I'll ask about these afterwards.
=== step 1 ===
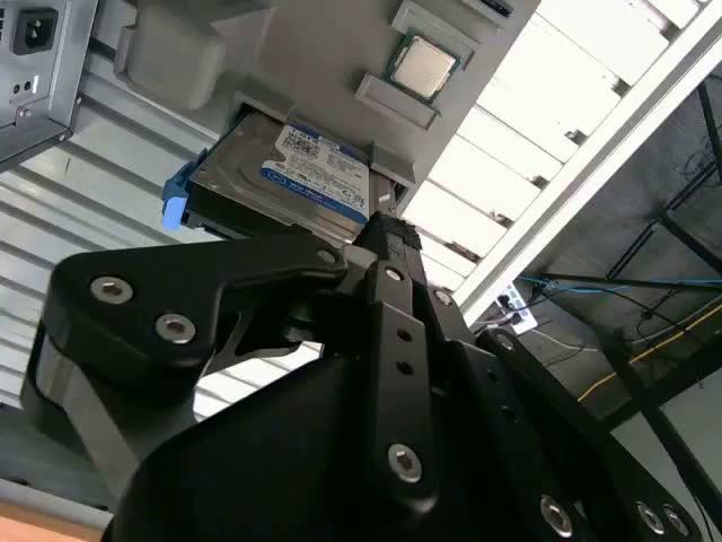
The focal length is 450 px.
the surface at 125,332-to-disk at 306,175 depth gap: 16.8 centimetres.
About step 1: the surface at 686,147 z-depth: 114.4 centimetres.
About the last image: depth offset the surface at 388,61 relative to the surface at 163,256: 20.2 centimetres.
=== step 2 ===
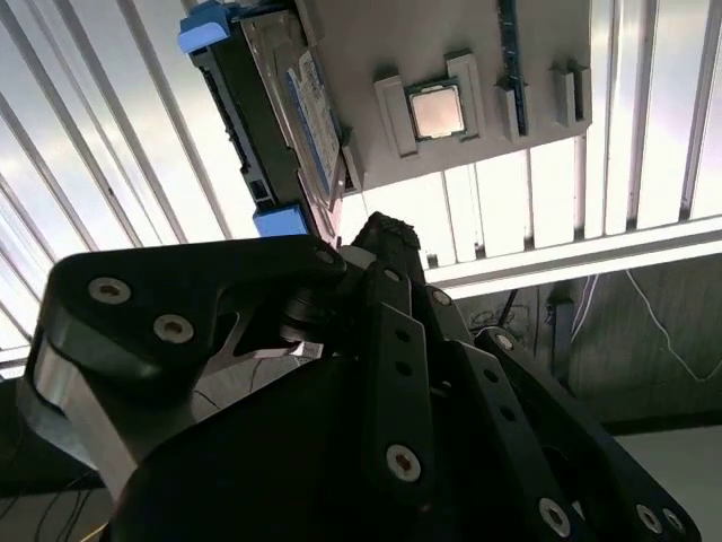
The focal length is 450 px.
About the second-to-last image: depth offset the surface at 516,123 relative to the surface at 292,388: 24.2 centimetres.
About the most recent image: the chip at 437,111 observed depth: 29.5 centimetres.
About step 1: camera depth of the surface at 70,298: 6.8 centimetres.
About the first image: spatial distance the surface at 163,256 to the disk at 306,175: 15.7 centimetres.
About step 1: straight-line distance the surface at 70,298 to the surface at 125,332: 1.0 centimetres.
